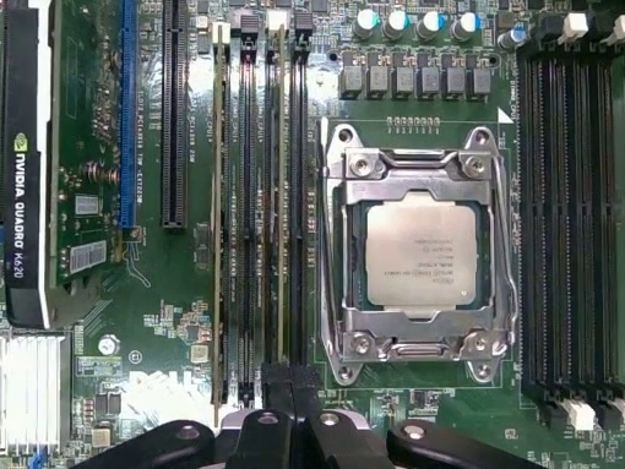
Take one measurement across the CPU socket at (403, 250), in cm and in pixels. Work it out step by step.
True size ~ 7.7 cm
Edges: (317, 252), (508, 249)
Apparent size = sqrt((508 - 317)**2 + (252 - 249)**2) = 191 px
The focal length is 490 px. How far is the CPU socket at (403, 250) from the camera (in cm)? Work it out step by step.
Depth = focal length * true size / apparent size = 490 * 7.7 / 191 = 19.8 cm
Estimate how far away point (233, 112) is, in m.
0.192
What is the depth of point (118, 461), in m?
0.094
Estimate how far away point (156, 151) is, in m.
0.193
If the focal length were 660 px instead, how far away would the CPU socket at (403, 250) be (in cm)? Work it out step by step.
Depth = focal length * true size / apparent size = 660 * 7.7 / 191 = 26.6 cm
